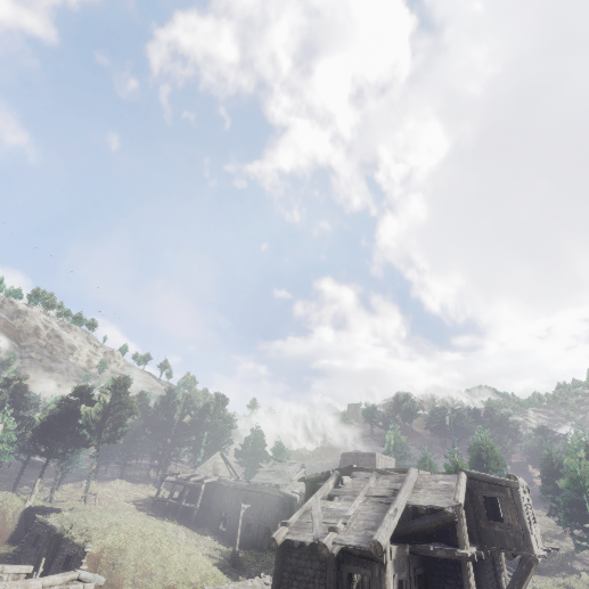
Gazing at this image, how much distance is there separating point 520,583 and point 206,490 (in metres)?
39.2

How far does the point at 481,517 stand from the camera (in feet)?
55.5

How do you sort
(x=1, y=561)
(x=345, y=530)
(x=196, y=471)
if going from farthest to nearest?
1. (x=196, y=471)
2. (x=1, y=561)
3. (x=345, y=530)

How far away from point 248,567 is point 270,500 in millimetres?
8024

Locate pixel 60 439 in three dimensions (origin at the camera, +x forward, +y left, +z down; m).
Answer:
(43.91, 26.52, 16.73)

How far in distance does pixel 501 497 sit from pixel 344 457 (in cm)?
2559

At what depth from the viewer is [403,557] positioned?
15605 millimetres

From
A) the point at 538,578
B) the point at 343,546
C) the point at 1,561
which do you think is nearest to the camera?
the point at 343,546

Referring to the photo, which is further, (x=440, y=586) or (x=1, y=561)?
(x=1, y=561)

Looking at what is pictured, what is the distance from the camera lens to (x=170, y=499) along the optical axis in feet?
151

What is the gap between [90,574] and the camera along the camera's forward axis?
1510 centimetres

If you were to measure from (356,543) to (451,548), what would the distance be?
4398 millimetres

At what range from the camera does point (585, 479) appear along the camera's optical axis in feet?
92.4

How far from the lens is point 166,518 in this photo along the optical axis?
42.9 metres

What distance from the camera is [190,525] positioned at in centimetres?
4281

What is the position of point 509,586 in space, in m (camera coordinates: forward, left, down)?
(15.41, -9.16, 12.38)

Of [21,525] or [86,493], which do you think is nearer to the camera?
[21,525]

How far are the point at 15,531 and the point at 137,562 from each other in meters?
14.7

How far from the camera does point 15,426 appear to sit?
1967 inches

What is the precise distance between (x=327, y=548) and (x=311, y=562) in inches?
62.2

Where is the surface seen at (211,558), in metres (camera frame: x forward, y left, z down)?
(34.07, 7.28, 23.84)

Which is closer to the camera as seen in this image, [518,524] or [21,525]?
[518,524]

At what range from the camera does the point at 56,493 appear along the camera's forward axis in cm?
4790
